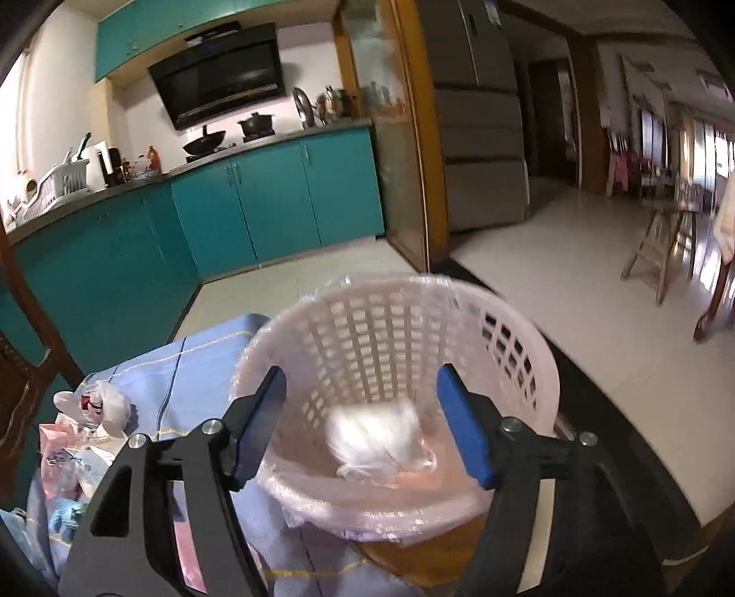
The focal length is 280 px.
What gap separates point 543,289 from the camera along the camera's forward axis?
3.598 feet

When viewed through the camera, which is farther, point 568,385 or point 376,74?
point 376,74

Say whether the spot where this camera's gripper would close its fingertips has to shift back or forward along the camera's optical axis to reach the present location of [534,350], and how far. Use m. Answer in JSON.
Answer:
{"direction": "forward", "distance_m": 0.079}

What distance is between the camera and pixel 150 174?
1311 millimetres

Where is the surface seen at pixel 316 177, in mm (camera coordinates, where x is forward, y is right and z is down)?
(1551, -281, -718)

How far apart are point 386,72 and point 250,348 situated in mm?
1427

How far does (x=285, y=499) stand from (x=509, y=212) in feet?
6.797

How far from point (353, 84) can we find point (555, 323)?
1.888 meters

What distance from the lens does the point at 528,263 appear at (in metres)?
1.310

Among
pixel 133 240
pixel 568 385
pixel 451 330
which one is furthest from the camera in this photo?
pixel 133 240

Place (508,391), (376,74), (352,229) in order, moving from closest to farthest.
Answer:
(508,391) < (376,74) < (352,229)

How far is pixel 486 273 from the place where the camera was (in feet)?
4.213

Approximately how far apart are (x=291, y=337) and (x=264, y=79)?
2.051 meters

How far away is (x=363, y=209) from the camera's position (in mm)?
1717

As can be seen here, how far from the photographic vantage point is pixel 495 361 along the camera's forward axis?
0.855ft

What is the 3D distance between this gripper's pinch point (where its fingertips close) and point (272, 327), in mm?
188

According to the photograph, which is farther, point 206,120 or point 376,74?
point 206,120

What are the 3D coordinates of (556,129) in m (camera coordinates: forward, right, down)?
(2.875, 2.821, -2.488)

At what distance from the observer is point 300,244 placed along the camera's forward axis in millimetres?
1733

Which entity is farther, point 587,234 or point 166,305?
point 587,234

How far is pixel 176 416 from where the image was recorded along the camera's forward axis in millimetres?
252

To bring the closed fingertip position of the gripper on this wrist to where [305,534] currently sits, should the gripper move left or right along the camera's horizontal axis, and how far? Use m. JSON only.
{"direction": "left", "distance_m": 0.050}

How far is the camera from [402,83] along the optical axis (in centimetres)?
94.3

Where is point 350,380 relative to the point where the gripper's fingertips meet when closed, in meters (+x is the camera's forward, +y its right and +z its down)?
(0.249, -0.019, 0.076)

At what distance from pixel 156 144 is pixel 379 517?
98.17 inches

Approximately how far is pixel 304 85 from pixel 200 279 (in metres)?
1.593

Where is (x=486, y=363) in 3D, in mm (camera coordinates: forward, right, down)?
(273, 129, 68)
